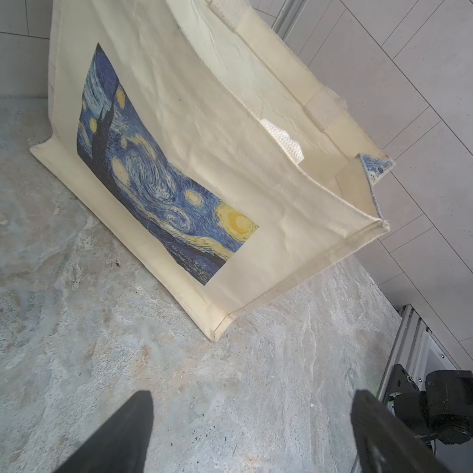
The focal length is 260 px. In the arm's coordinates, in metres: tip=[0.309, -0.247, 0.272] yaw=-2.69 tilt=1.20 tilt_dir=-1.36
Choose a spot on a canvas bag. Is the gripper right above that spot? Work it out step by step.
Canvas bag: at (187, 102)
Where the gripper would land: (124, 443)
Gap right in the image ≈ -0.048 m (measured parallel to the ground, though from here the point appears right of the landing spot)
Gap up in the image ≈ 0.180 m
Image right, in the arm's axes = (cos(yaw), sin(yaw)) = (cos(-2.69), sin(-2.69)) = (-0.900, -0.436)
Image up, in the arm's axes = (-sin(yaw), cos(yaw)) = (0.436, -0.900)
Move = gap right * image right + gap up * image up = -0.048 * (-0.900, -0.436) + 0.180 * (0.436, -0.900) = (0.122, -0.141) m
Target = tip + move = (0.309, -0.247) + (0.122, -0.141) = (0.431, -0.388) m
Length of the move = sqrt(0.122^2 + (-0.141)^2) = 0.186 m
Lined up (within 0.02 m)? 0.186 >= 0.02, so no
